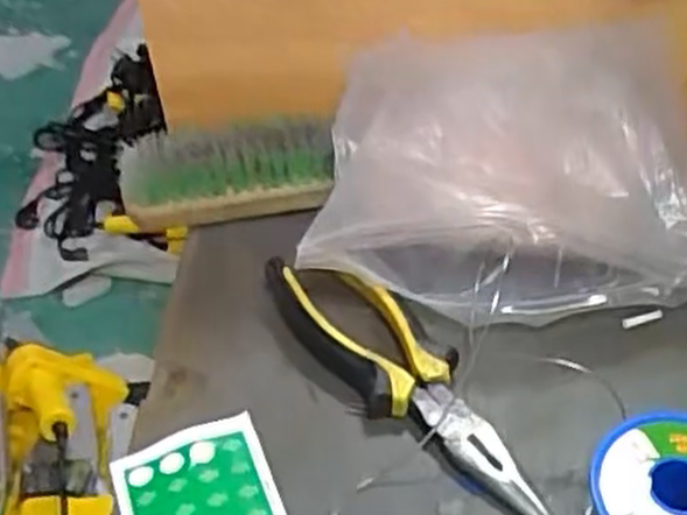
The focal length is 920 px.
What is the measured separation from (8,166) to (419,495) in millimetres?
1664

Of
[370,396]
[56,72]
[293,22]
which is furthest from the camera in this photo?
[56,72]

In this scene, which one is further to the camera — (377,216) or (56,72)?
(56,72)

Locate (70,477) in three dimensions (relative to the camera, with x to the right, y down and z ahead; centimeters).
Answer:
(-26.2, 21.8, 97.3)

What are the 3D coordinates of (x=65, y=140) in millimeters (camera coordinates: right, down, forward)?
(-514, -221, 1912)

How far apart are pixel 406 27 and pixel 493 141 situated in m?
0.10

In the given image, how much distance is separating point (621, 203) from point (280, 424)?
7.60 inches

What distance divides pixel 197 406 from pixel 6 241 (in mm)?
1430

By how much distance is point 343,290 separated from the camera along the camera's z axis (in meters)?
0.48

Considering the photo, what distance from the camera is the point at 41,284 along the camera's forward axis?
1672 millimetres

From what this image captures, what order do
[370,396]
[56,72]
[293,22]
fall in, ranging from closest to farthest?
[370,396] < [293,22] < [56,72]

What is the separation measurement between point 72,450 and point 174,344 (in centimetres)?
54.4

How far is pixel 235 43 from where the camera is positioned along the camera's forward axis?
0.53m

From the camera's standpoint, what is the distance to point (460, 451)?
0.40 metres

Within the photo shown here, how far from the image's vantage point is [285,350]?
0.46 metres

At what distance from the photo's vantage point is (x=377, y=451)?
415 mm

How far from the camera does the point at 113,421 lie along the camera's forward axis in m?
1.07

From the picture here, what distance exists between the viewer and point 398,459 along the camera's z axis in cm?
41.0

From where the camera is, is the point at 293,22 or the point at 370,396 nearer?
the point at 370,396

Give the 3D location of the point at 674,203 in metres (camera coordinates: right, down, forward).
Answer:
(0.168, -0.028, 0.450)

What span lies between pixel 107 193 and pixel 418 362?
1.49 meters

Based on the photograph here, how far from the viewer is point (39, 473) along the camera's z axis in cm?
97.3
